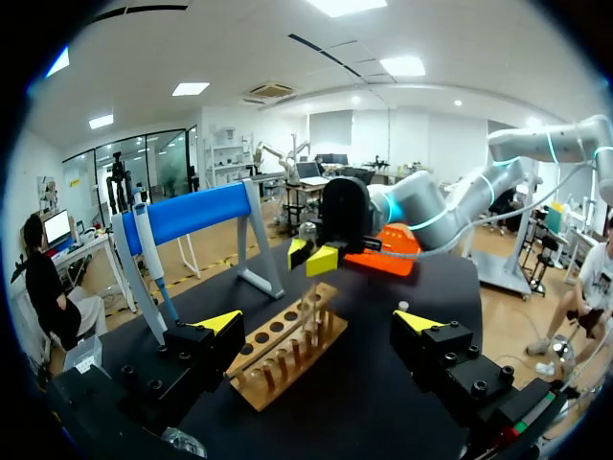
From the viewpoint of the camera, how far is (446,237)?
0.367m

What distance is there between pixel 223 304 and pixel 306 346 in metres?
0.251

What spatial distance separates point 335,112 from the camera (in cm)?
492.6

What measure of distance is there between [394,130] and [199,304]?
5.372 meters

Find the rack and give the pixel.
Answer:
(287, 350)

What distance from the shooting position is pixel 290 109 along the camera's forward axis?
4766mm

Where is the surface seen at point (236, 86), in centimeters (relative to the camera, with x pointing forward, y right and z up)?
(281.9, -153.3, 290.6)

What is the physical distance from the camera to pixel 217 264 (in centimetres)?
207.8

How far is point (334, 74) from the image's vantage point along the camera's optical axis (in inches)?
104.44

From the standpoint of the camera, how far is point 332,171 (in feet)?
16.852

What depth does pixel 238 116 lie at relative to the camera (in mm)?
4135

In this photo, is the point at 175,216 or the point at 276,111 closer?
the point at 175,216

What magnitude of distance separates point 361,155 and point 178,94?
462.1cm

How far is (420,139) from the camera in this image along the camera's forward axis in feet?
13.146

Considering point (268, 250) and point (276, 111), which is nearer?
point (268, 250)

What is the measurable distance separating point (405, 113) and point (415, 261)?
494.0cm

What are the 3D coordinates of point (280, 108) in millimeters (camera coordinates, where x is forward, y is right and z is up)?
(4571, -985, 3512)
